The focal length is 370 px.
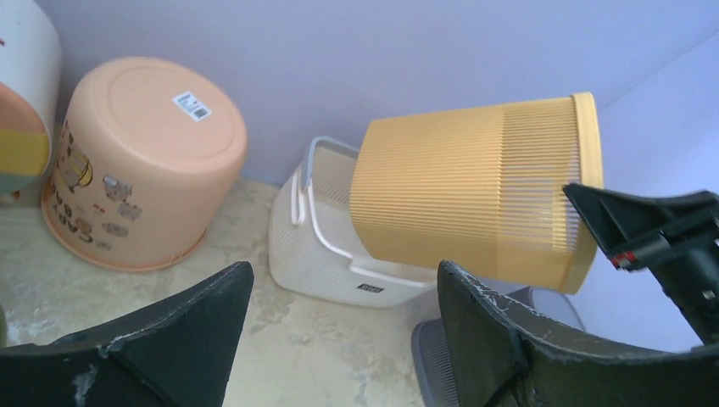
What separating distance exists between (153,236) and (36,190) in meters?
0.21

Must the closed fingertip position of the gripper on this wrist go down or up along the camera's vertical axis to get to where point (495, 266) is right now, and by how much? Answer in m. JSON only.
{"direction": "down", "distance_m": 0.051}

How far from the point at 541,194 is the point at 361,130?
0.45 m

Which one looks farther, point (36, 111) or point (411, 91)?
point (411, 91)

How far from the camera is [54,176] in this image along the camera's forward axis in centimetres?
47.1

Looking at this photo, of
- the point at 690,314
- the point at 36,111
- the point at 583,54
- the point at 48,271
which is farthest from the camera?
the point at 583,54

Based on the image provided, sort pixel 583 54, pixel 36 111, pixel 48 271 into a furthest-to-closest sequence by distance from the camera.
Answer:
pixel 583 54
pixel 48 271
pixel 36 111

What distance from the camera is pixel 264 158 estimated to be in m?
0.80

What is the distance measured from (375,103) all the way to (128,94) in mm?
431

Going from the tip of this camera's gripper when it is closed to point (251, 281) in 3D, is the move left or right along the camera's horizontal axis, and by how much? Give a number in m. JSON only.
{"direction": "left", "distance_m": 0.038}

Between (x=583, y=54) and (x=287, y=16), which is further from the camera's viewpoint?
(x=583, y=54)

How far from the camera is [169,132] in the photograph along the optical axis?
1.453ft

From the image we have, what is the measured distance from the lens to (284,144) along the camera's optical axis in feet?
2.55

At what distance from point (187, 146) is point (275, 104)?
27.2cm

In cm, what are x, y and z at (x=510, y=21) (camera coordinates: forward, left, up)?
(63.0, -25.5, 32.4)

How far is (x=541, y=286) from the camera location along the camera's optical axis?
467mm

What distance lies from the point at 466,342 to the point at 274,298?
636 mm

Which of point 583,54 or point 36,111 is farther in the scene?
point 583,54

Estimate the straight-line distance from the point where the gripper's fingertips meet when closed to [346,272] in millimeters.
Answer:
512

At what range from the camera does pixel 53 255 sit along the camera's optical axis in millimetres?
511

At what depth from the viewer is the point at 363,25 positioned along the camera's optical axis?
0.59 meters

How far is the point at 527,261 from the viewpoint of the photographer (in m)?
0.44

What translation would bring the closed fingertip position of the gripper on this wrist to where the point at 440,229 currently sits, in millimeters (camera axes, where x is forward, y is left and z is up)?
(317, -104, -4)

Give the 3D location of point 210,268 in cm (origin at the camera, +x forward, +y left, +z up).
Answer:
(64.7, 27.3, -10.8)

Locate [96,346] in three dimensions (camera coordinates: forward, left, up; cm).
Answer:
(6.4, 4.8, -2.5)

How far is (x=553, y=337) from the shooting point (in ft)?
0.24

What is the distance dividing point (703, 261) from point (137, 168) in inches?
22.50
